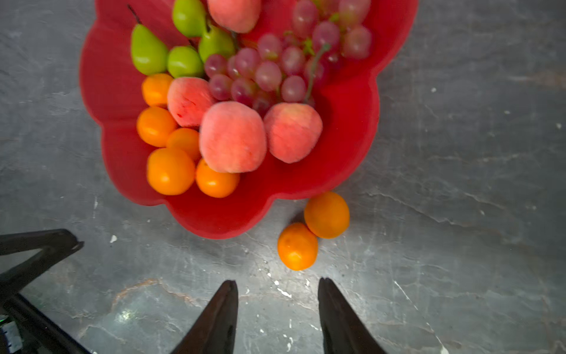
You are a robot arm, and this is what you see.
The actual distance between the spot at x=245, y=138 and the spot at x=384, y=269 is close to 0.14 m.
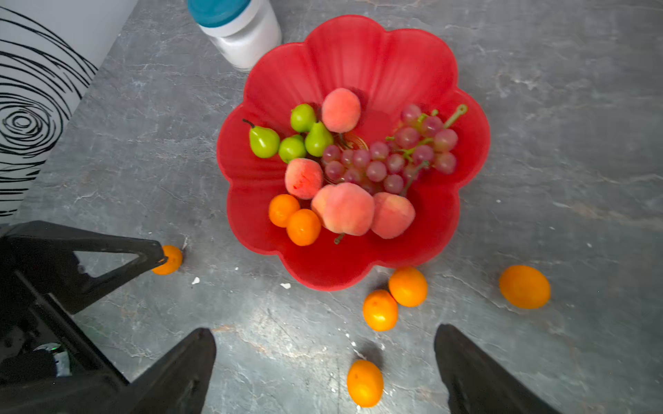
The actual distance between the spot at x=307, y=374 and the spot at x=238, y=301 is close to 0.10 m.
